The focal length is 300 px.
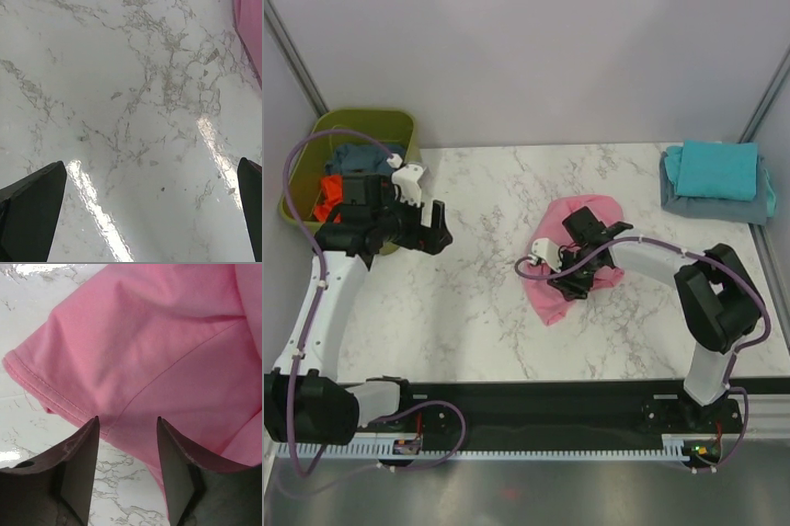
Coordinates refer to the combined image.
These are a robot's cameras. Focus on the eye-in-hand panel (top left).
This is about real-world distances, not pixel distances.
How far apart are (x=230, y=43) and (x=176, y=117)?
115mm

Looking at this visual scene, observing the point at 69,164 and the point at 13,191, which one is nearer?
the point at 13,191

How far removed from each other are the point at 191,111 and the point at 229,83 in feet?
0.199

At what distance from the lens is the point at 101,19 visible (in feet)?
1.182

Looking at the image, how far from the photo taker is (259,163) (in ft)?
1.222

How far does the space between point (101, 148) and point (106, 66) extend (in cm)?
9.7

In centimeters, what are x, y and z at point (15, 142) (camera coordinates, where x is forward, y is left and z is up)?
(35.4, 13.1, -1.3)

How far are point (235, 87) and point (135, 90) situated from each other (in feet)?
0.410

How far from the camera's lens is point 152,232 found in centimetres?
36.4

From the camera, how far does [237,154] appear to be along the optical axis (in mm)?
371

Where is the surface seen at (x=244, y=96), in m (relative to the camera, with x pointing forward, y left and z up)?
(0.371, -0.142, 0.043)

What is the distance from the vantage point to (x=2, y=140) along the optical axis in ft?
1.159

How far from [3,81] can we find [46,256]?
0.900 ft

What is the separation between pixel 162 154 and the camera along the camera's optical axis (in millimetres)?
364

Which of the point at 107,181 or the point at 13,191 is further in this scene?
the point at 107,181

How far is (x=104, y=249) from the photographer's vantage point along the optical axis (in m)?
0.360

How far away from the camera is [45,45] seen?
35.6 centimetres

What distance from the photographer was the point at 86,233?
1.178 ft

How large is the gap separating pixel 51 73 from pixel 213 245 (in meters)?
0.284

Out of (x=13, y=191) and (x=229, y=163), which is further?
(x=229, y=163)

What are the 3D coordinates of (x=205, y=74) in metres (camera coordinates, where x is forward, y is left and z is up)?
(0.368, -0.092, 0.070)
